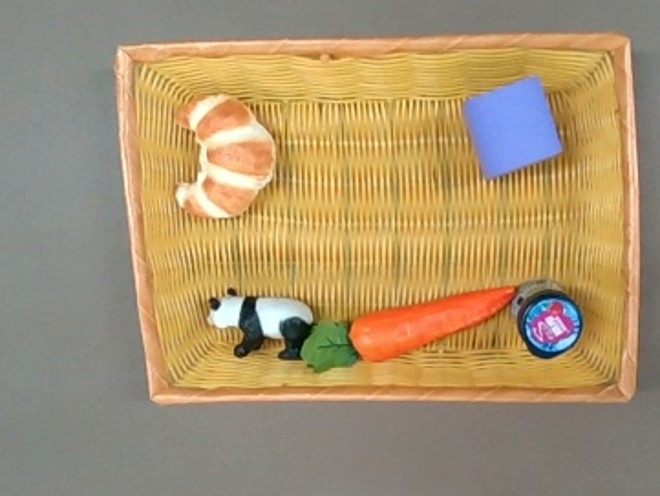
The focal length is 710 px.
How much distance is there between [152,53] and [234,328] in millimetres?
229

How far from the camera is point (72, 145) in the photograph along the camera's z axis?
0.66 m

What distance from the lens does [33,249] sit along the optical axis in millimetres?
669

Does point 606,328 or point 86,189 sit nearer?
point 606,328

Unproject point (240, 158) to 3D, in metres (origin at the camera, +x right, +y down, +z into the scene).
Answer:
(-0.069, -0.070, 0.583)

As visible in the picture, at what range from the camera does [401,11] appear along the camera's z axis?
1.981ft

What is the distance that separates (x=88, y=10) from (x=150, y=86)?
10.6 cm

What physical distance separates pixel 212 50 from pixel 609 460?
47.8cm

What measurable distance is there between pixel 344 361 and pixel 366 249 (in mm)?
98

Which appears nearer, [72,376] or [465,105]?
[465,105]

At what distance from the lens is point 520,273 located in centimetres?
59.3

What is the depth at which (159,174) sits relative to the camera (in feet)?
2.01

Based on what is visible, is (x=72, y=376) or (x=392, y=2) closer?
(x=392, y=2)

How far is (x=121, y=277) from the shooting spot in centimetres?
65.8

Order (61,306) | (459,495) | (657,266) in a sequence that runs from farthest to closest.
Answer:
1. (61,306)
2. (459,495)
3. (657,266)

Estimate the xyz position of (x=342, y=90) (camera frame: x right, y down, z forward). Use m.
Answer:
(0.012, -0.130, 0.601)

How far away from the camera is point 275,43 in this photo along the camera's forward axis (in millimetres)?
561

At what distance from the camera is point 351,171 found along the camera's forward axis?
2.023 ft

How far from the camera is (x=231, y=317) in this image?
61.2 cm

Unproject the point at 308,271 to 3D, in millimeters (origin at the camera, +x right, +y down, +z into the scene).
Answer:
(-18, 21, 627)

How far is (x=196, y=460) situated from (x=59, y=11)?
409 mm

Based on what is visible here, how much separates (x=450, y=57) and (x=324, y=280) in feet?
0.70

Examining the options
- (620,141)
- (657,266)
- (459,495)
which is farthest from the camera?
(459,495)
